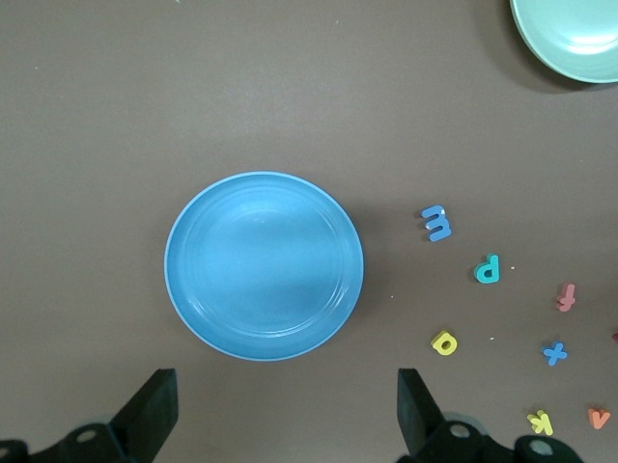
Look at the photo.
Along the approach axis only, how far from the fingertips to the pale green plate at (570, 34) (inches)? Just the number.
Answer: 8.7
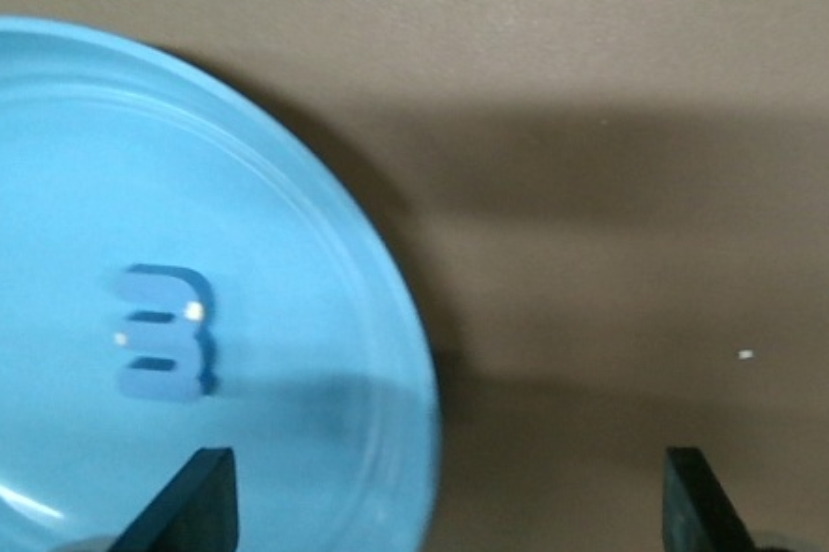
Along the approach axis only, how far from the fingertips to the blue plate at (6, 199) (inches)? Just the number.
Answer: 1.3
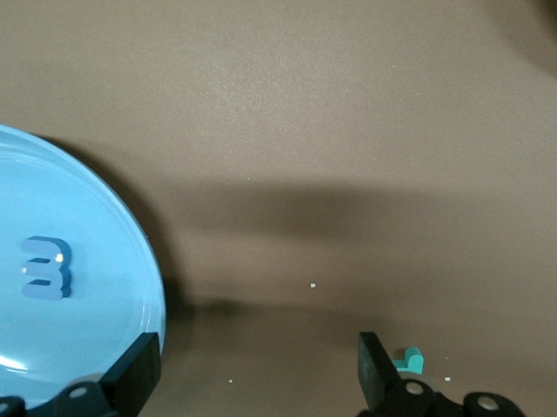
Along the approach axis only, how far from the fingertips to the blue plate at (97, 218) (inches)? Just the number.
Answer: 1.3
